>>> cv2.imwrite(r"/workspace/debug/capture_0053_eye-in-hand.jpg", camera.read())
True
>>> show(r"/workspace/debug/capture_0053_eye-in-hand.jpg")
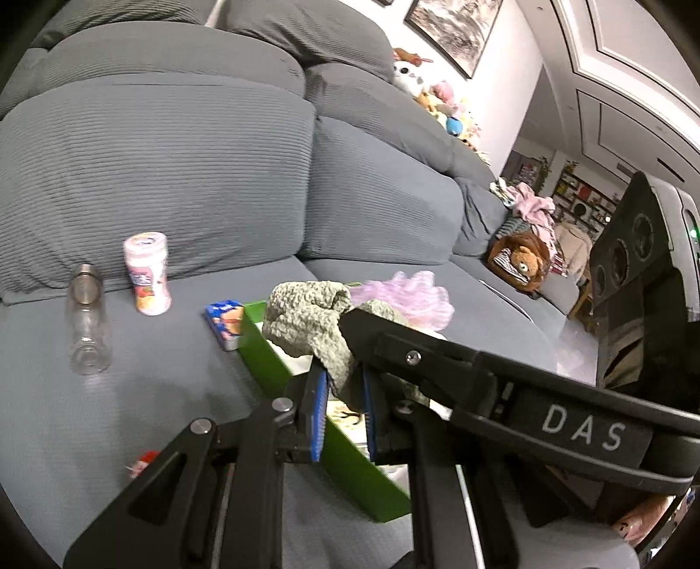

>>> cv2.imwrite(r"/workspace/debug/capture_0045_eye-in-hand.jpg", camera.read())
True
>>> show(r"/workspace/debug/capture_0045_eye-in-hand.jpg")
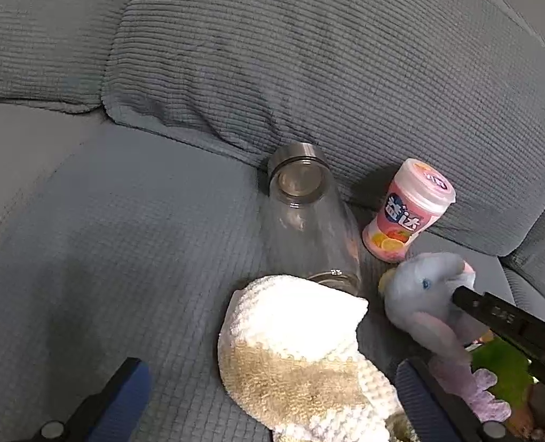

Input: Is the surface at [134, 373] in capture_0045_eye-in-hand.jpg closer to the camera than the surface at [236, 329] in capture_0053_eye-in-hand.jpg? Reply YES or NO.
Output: YES.
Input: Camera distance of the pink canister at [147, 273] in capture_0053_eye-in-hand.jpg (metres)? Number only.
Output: 0.28
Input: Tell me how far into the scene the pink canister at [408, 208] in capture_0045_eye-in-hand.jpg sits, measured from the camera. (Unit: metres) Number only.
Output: 0.31
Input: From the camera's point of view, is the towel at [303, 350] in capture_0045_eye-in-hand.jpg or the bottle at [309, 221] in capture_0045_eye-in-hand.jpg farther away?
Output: bottle
